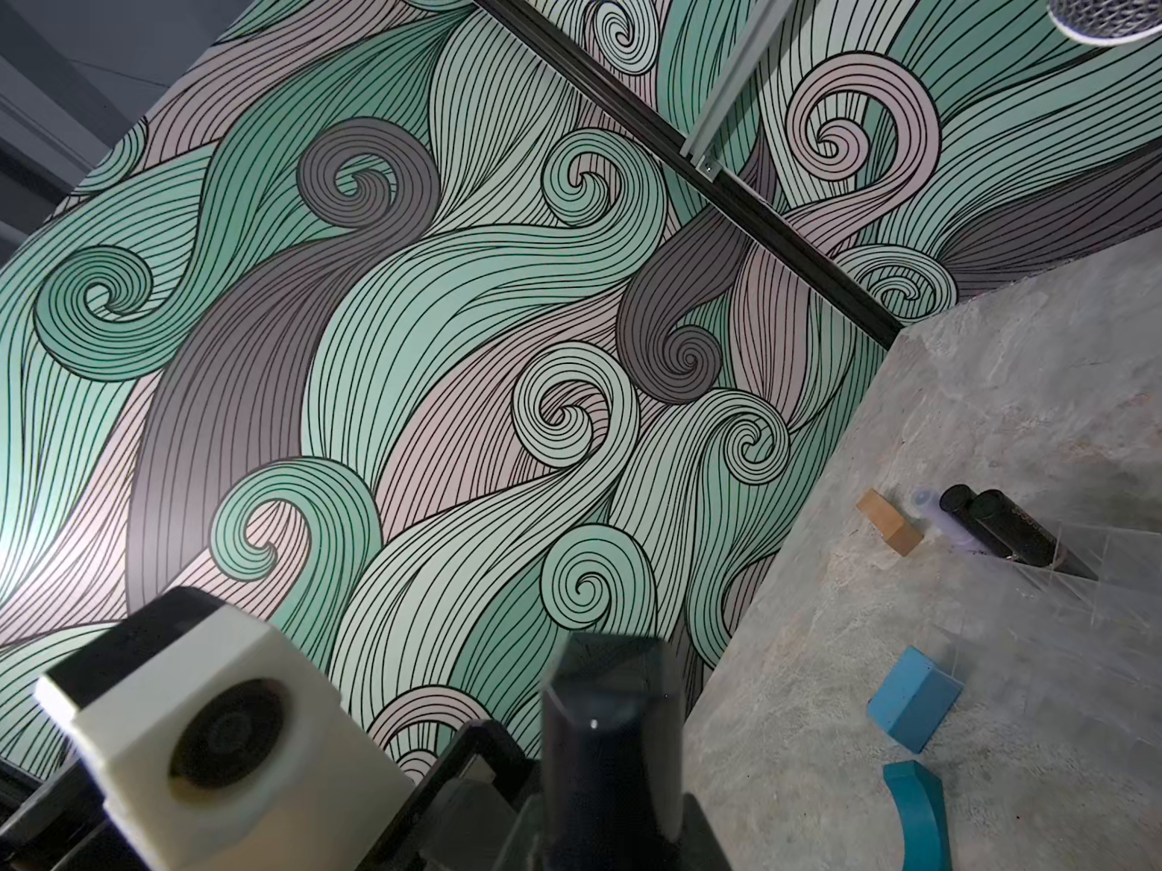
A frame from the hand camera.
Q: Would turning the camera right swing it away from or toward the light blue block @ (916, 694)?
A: toward
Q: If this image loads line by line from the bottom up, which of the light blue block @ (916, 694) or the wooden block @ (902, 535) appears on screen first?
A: the light blue block
